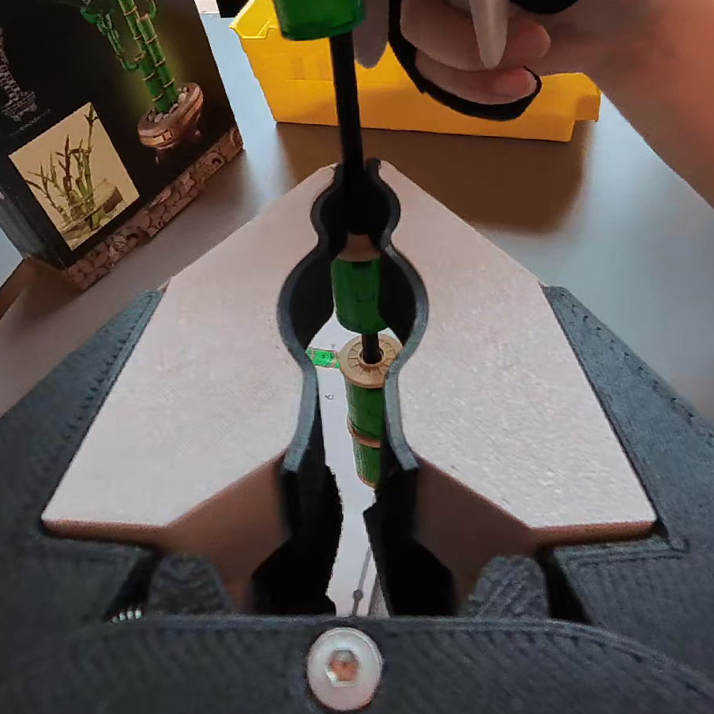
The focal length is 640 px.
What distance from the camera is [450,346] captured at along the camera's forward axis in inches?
3.41

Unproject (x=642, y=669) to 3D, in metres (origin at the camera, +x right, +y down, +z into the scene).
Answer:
(0.022, 0.023, 0.056)

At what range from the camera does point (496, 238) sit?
0.442 meters

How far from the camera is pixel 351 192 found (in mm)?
125

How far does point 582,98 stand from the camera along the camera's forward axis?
443 millimetres

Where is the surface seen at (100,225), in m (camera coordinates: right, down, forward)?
(-0.185, -0.100, 0.451)

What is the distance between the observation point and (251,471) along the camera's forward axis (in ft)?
0.242

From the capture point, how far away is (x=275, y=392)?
8.2 cm

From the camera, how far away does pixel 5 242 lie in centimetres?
51.2

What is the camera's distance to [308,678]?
0.187ft

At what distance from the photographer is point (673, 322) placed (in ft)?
1.262
